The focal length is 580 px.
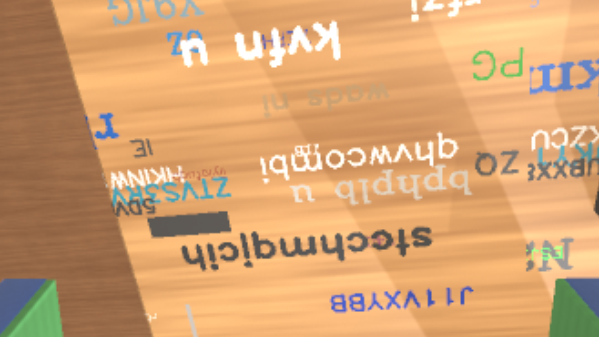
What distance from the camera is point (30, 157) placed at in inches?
44.26

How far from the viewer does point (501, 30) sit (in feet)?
0.66

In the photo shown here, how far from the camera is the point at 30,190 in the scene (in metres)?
1.16

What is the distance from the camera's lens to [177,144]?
229mm

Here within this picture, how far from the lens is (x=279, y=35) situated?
20.7 cm

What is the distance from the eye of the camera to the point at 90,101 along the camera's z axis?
0.731ft

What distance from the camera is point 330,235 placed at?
0.24 metres

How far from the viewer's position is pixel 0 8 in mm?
995
